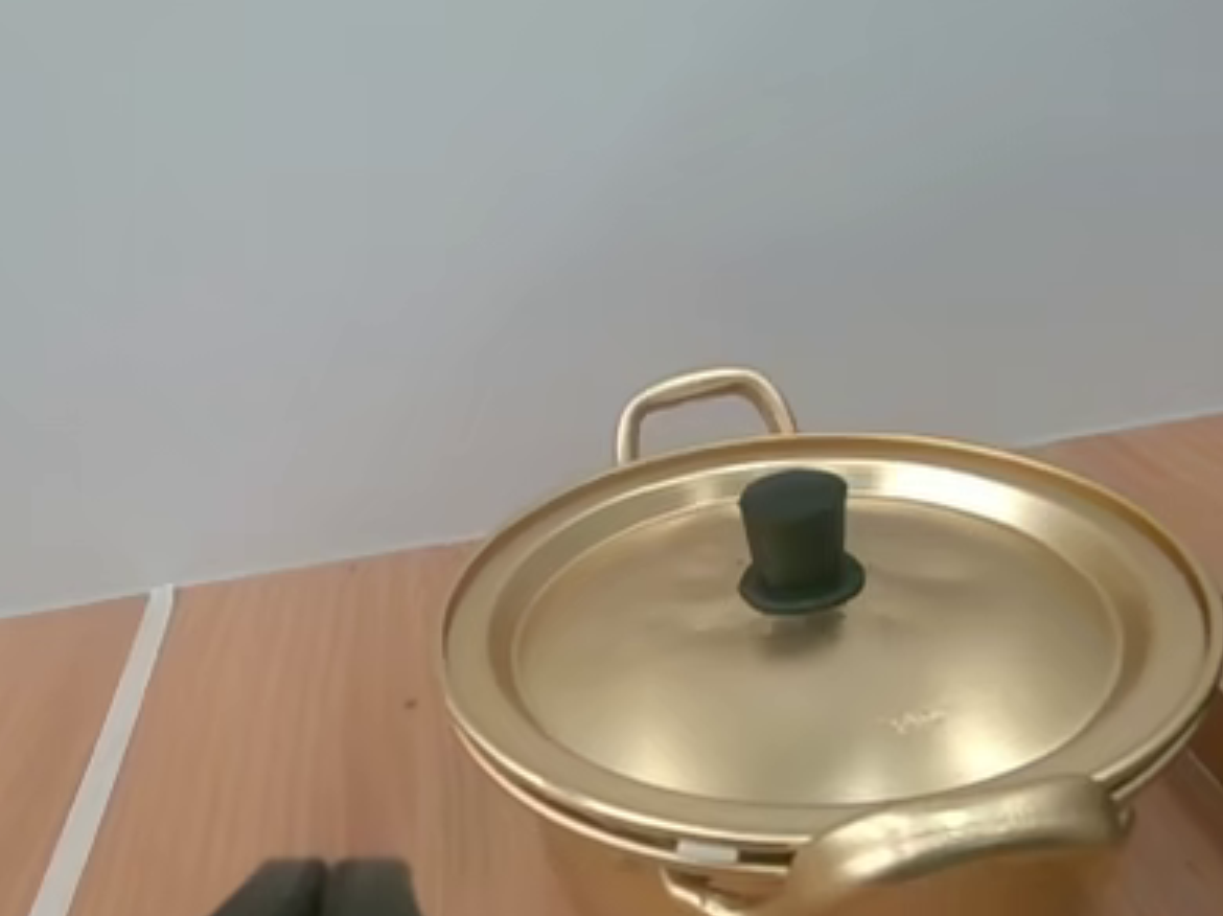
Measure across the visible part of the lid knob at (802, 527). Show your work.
Actual size ≈ 3.2 cm
Opposite edges: (802, 468), (802, 613)
Apparent size = 613 - 468 = 145 px
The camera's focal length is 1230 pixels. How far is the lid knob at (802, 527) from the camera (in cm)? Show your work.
Distance = focal length · actual size / apparent size = 1230 · 3.2 / 145 = 27.1 cm
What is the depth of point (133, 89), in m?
0.409
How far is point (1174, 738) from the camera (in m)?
0.221
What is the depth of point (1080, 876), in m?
0.242
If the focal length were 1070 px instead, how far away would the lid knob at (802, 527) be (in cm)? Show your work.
Distance = focal length · actual size / apparent size = 1070 · 3.2 / 145 = 23.6 cm
